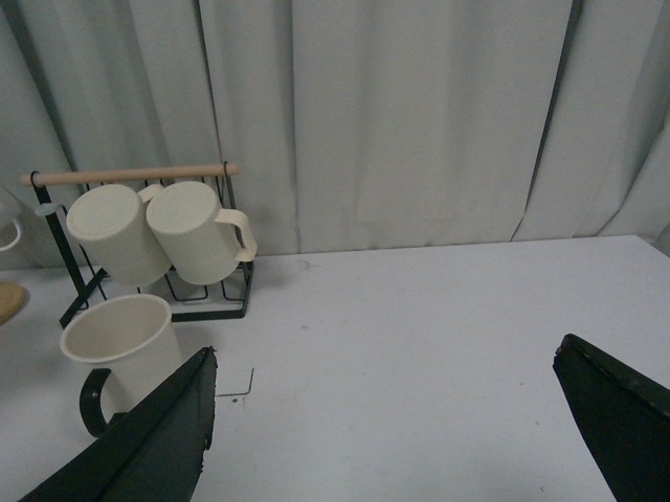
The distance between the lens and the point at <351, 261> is 0.634 m.
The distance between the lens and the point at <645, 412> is 0.073 m.
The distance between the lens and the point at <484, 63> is 0.486 m.
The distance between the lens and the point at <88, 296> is 0.546 m.
